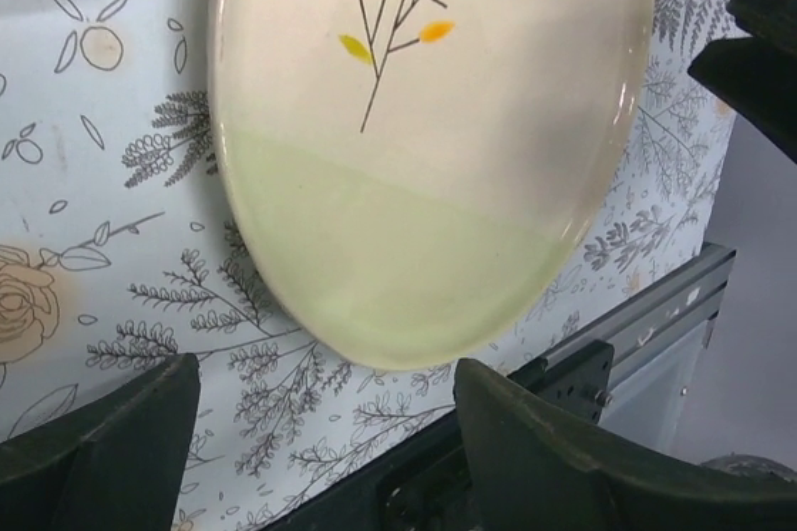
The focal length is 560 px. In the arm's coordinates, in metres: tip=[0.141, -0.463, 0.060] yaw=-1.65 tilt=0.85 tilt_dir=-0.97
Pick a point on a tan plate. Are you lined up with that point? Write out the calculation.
Tan plate: at (424, 111)
Going straight down, the gripper lands at: (247, 326)
Offset right in the image ≈ 0.066 m
Offset up in the image ≈ 0.062 m
Image right, in the arm's axes = (cos(yaw), sin(yaw)) = (cos(-1.65), sin(-1.65)) = (-0.079, -0.997)
Image up, in the arm's axes = (-sin(yaw), cos(yaw)) = (0.997, -0.079)
Move = offset right × image right + offset up × image up = 0.066 × (-0.079, -0.997) + 0.062 × (0.997, -0.079) = (0.057, -0.071) m
New position = tip + move = (0.141, -0.463) + (0.057, -0.071) = (0.198, -0.534) m
Distance to move = √(0.057² + (-0.071)²) = 0.091 m
Lined up (within 0.02 m)? 0.091 ≥ 0.02, so no
